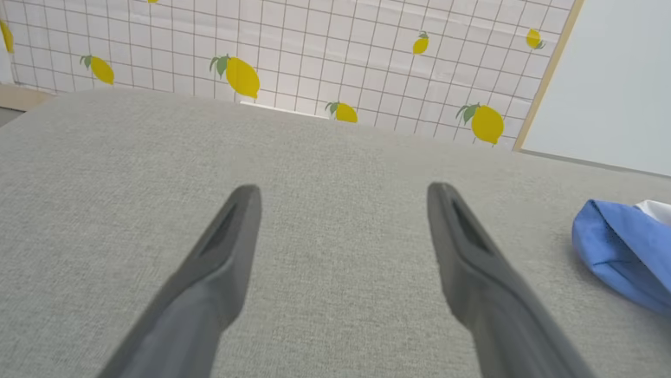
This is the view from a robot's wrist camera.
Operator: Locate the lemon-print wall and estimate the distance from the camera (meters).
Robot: (293, 0), 0.867 meters
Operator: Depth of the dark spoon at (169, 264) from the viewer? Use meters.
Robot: No dark spoon in this image
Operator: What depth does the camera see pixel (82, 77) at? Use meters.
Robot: 0.977
